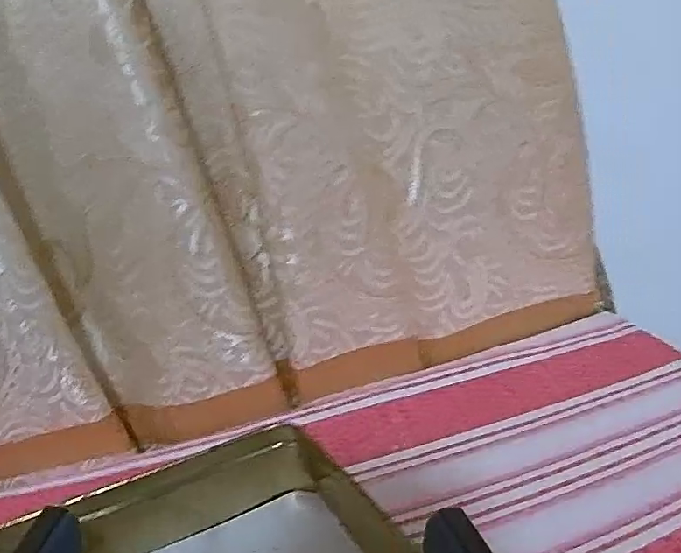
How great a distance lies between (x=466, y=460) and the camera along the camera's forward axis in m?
0.273

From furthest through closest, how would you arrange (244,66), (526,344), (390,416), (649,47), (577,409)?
(649,47)
(526,344)
(390,416)
(577,409)
(244,66)

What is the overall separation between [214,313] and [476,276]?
0.178m

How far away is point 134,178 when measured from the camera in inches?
11.14

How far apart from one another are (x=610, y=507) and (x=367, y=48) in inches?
10.63

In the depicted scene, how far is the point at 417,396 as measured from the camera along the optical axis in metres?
0.343

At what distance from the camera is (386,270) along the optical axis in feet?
1.112

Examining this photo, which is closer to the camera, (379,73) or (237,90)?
(237,90)

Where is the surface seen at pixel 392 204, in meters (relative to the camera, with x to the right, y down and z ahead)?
(0.033, -0.045, 0.330)

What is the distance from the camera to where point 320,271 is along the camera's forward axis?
321mm

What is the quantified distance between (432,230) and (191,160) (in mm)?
155

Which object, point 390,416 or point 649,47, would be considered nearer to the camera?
point 390,416

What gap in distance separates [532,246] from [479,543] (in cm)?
30.8

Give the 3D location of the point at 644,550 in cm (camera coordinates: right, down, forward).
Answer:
(14.0, 11.0, 18.7)

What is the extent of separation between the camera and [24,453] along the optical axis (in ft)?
1.024

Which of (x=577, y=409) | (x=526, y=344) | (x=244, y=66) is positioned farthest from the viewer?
(x=526, y=344)

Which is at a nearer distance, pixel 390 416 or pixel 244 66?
pixel 244 66

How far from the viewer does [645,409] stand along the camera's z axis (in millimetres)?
280

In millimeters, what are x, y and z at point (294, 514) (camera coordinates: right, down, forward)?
(-20, 114, 239)

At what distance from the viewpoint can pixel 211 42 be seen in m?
0.267

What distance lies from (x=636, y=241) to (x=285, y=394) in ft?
1.243

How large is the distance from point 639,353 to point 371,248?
205 millimetres

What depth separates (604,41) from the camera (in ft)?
1.386
